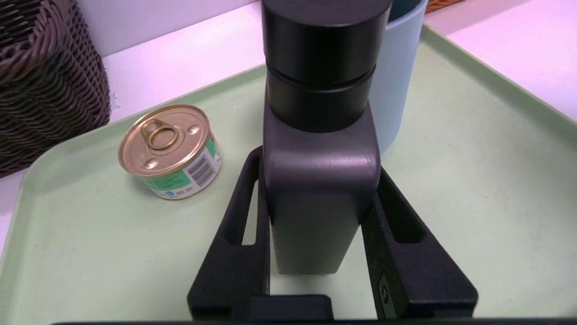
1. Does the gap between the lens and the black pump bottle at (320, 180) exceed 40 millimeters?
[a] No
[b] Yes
b
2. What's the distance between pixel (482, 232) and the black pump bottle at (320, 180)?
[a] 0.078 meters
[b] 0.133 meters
b
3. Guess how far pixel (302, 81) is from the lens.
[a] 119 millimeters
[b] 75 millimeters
b
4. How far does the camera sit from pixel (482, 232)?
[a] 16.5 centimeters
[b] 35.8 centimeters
a
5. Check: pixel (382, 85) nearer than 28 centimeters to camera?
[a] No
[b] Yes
b
